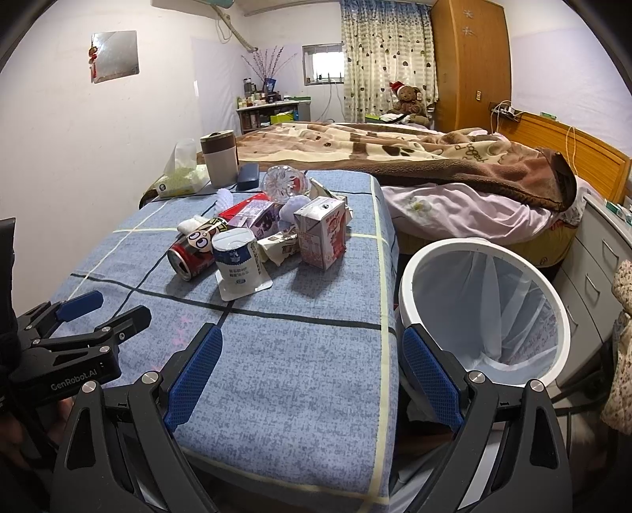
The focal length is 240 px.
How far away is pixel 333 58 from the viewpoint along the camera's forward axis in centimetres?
206.2

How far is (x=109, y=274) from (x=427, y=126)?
9.092ft

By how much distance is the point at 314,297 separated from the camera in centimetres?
25.4

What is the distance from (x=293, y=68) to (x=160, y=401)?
3138 mm

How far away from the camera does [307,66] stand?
2.151 m

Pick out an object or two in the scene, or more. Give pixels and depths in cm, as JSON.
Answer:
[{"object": "bin", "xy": [411, 272], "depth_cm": 26.1}]

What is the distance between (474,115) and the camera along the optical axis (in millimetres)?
1400

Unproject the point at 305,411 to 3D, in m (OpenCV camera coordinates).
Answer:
(-0.003, 0.113, 0.159)

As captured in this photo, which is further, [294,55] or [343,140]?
[294,55]

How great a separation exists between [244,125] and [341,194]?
250.4 cm

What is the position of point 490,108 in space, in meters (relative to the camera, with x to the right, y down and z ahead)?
(1.522, -1.291, 1.298)

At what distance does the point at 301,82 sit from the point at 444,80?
1603 mm

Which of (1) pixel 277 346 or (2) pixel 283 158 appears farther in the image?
(2) pixel 283 158

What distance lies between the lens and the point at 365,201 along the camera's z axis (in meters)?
0.427

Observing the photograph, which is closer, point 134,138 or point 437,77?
point 134,138

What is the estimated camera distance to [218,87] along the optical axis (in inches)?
71.64

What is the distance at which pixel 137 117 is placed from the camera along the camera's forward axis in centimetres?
109.2

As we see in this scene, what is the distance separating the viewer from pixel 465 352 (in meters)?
0.333
